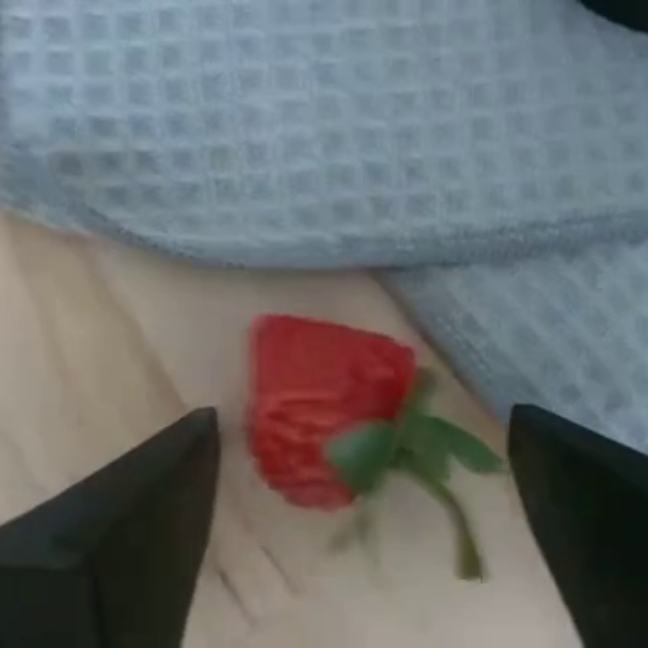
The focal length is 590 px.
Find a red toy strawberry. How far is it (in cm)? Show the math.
Location: (341, 429)
Edges: (345, 504), (411, 350)
Apparent size = √((411 − 345)² + (504 − 350)²) = 168 px
Real size ≈ 2.6 cm
Distance from the camera = focal length × real size / apparent size = 590 × 2.6 / 168 = 9.1 cm
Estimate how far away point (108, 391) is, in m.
0.112
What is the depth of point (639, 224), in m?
0.115
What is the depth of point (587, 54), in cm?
11.6
